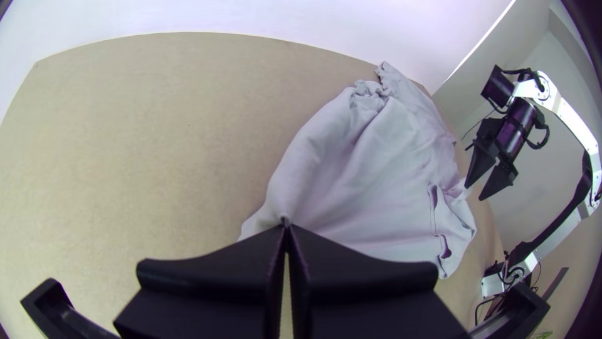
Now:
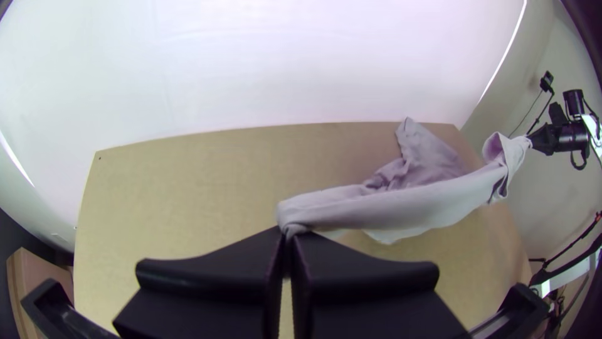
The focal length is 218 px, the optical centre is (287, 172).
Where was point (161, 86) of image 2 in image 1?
out of view
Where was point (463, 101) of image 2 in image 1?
[435, 66]
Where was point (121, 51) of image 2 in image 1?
out of view
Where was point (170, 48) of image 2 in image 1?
out of view
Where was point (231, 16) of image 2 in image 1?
out of view
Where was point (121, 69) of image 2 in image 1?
out of view
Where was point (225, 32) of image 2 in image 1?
out of view
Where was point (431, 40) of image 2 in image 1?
out of view
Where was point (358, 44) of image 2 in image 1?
out of view
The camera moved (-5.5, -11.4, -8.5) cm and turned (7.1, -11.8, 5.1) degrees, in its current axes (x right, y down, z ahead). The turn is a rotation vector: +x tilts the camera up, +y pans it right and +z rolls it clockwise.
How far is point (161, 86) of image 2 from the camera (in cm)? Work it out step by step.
Same point in image 1: out of view, so can't triangulate
Estimated depth ≈ 34.0 cm
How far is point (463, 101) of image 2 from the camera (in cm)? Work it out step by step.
Same point in image 1: (435, 66)
Lens distortion: too large to triangulate
Estimated depth ≈ 66.5 cm
